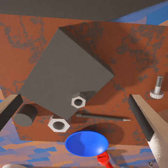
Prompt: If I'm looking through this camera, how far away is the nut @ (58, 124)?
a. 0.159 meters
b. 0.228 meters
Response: b. 0.228 meters

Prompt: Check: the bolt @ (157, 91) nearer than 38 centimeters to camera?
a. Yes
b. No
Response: a. Yes

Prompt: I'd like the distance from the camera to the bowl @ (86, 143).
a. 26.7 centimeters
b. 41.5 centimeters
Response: a. 26.7 centimeters

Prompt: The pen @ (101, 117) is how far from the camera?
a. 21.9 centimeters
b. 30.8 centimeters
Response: a. 21.9 centimeters

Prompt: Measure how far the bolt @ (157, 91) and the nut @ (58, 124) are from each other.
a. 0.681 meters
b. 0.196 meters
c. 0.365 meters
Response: b. 0.196 meters

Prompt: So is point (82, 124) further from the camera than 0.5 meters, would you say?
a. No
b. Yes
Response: a. No

